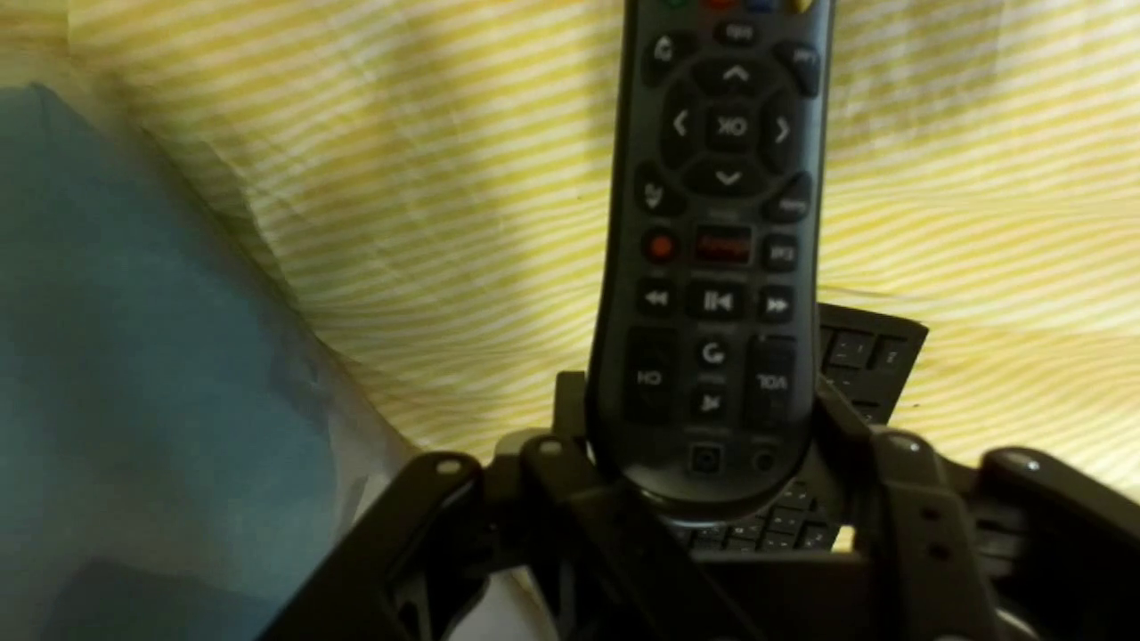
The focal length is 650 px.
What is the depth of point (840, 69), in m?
0.249
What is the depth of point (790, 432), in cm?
13.7
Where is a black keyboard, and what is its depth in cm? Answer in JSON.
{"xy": [873, 341], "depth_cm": 31.3}
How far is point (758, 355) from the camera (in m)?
0.136
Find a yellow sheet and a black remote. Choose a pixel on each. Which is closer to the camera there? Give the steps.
Yellow sheet: pixel (381, 127), depth ≈ 25.1 cm
Black remote: pixel (702, 359), depth ≈ 13.6 cm
Comparison: 13.6 < 25.1
Closer: black remote
